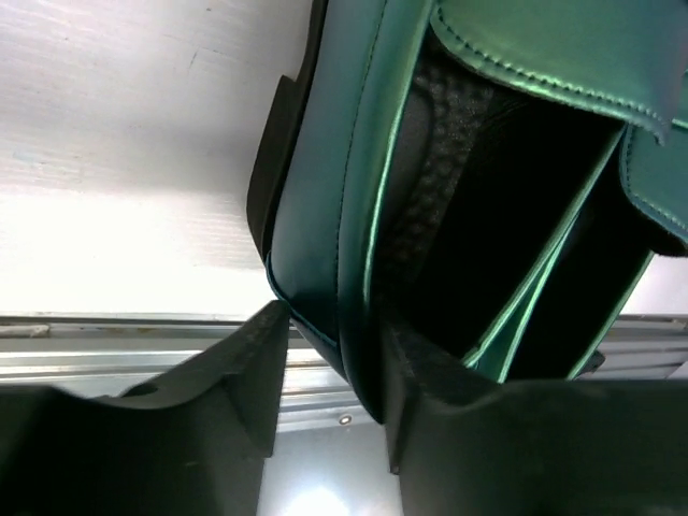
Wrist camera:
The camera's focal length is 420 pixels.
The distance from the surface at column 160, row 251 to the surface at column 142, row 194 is 29 mm.
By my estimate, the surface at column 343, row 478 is 405 mm from the camera.
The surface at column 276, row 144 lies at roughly 155 mm from the camera.
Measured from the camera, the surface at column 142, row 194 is 167 mm away.
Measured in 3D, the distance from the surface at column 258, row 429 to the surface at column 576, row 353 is 166 mm.
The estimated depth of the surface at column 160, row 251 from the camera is 185 mm.
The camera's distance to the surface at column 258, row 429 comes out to 101 mm.
